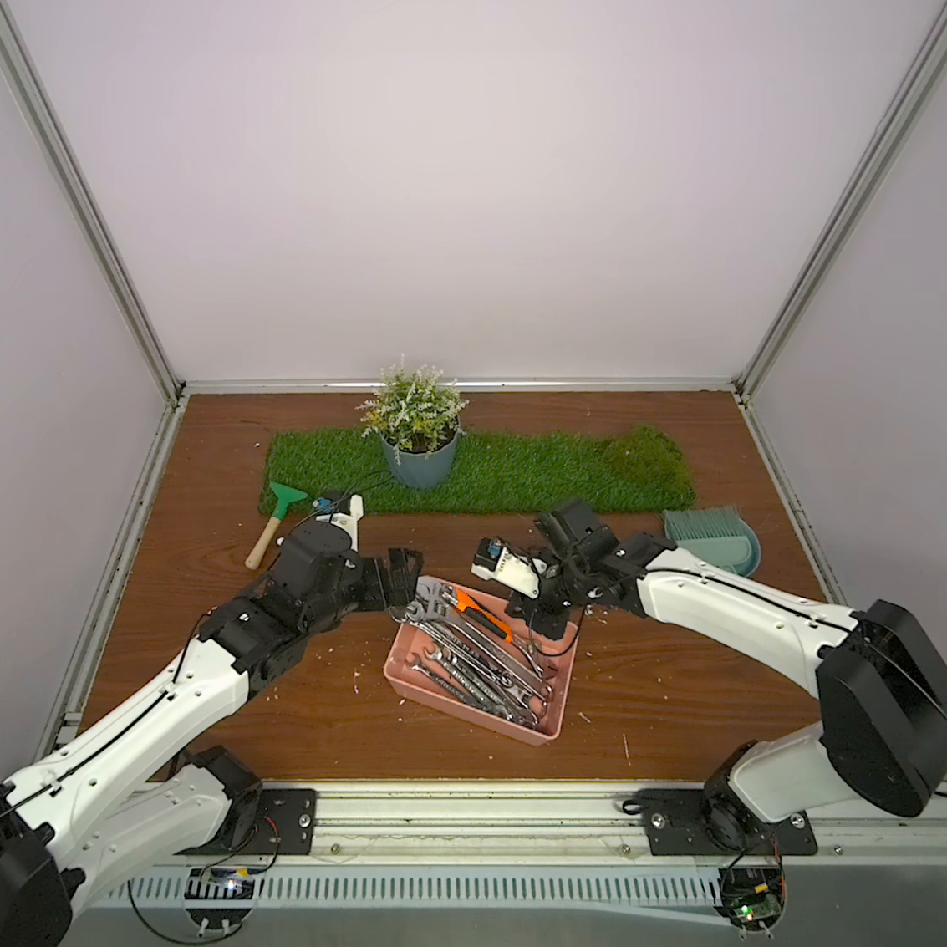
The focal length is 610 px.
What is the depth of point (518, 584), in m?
0.766
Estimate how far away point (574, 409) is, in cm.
120.4
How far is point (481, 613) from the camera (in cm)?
85.3
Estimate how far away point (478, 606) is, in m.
0.857
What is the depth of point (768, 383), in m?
1.217
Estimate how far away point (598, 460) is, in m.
1.082
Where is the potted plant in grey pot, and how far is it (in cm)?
(415, 410), 94.7 cm
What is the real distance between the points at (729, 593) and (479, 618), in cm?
38.6
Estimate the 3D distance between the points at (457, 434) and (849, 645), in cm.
60.6
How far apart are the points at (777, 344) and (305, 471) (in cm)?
91.4
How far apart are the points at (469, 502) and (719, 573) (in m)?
0.516
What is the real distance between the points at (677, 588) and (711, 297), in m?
0.714
